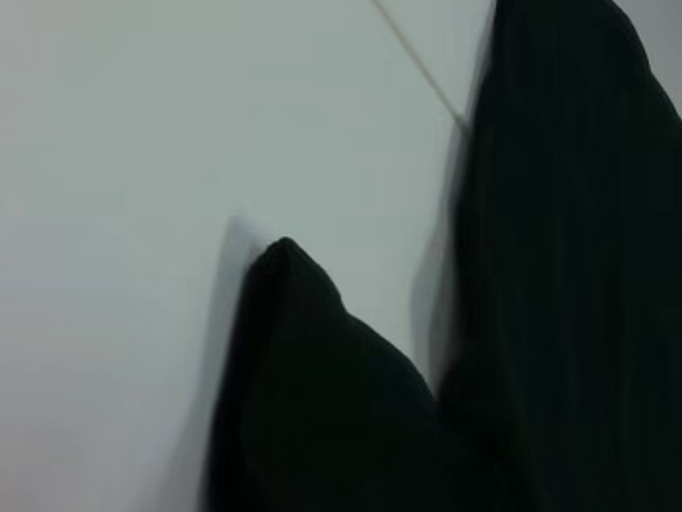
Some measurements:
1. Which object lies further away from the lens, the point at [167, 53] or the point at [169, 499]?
the point at [167, 53]
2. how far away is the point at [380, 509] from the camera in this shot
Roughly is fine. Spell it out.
twenty-six centimetres
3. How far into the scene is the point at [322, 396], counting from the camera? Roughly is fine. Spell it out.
twenty-five centimetres
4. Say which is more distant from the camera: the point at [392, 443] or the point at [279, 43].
the point at [279, 43]
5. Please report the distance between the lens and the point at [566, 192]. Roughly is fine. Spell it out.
forty-six centimetres
